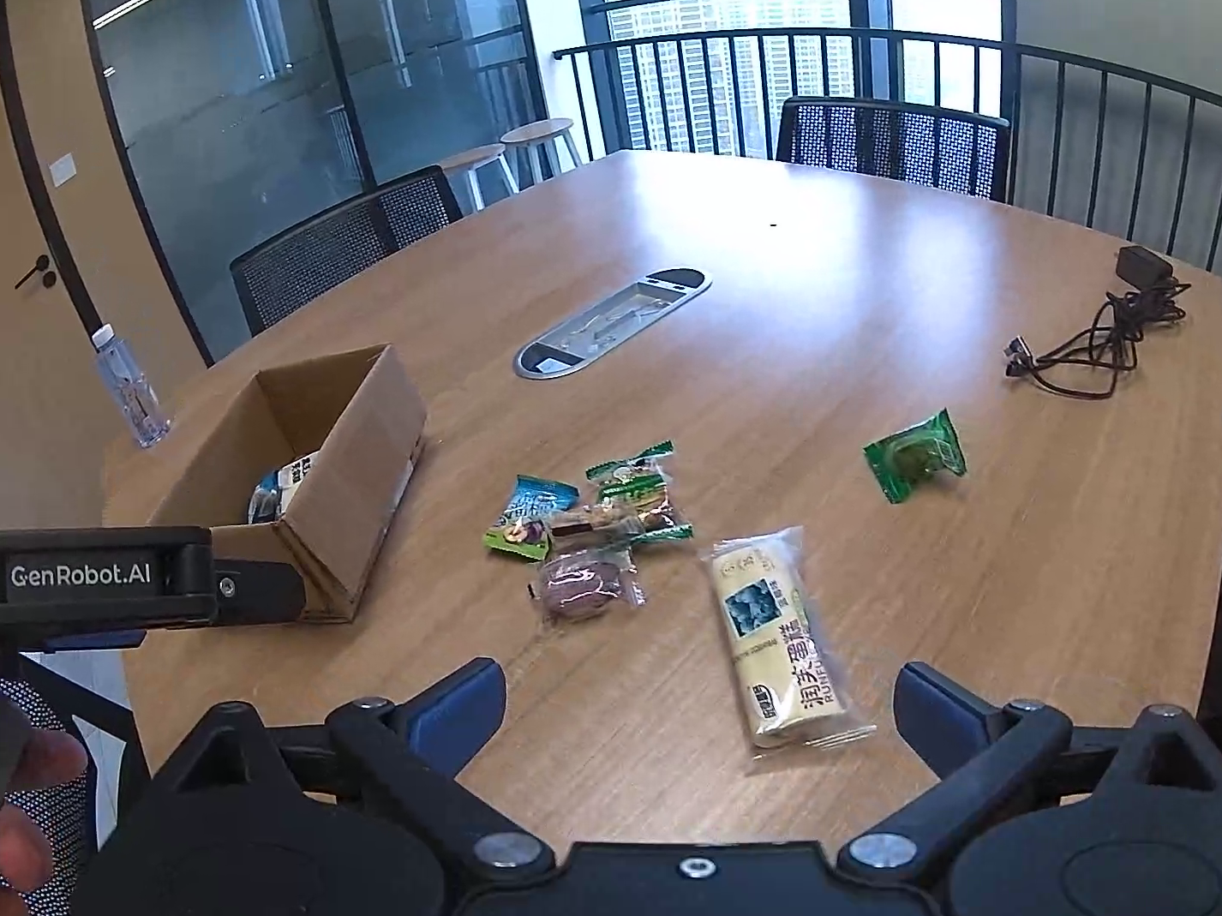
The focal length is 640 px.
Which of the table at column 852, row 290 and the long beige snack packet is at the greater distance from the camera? The table.
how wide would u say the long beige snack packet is 42 mm.
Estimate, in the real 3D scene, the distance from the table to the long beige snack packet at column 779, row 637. 439 mm.
